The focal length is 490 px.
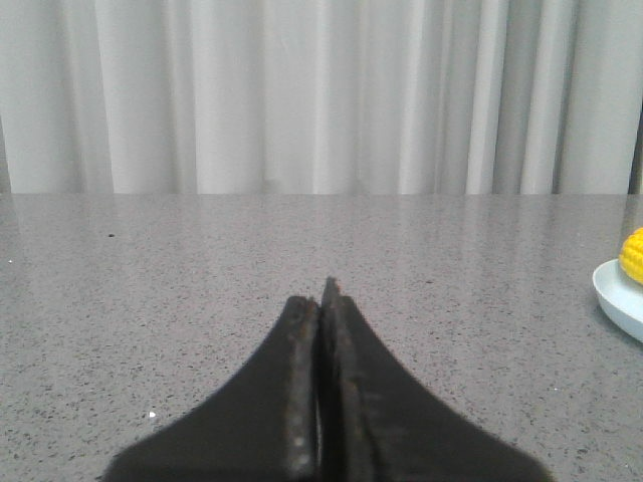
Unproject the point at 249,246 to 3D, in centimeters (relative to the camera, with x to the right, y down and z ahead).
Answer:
(-7.8, 3.0, 52.4)

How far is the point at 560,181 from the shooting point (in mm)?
785

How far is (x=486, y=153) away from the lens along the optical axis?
0.741m

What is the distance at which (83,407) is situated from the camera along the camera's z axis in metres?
0.270

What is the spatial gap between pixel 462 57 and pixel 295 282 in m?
0.468

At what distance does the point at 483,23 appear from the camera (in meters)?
0.696

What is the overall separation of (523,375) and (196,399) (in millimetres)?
192

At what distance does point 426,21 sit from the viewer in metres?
0.685

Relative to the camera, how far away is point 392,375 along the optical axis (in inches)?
3.26

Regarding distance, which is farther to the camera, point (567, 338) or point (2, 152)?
point (2, 152)

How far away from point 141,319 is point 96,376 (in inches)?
2.77

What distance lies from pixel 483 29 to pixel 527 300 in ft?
1.483

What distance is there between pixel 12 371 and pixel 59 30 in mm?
575

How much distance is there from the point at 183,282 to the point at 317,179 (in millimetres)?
355

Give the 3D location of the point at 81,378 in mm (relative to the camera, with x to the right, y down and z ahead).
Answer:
(-143, 95, 296)

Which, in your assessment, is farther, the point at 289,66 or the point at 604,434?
the point at 289,66

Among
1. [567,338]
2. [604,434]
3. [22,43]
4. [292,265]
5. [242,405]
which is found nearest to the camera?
[242,405]

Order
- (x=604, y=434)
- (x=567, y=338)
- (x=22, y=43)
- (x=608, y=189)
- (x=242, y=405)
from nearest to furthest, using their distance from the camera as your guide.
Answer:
(x=242, y=405)
(x=604, y=434)
(x=567, y=338)
(x=22, y=43)
(x=608, y=189)

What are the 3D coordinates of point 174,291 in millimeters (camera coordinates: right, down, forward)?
(-124, 61, 415)

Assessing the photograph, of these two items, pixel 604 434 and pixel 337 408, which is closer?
pixel 337 408

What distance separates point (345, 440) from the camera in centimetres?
7.4

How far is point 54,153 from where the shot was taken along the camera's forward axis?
0.749 metres

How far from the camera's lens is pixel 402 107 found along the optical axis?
0.728m
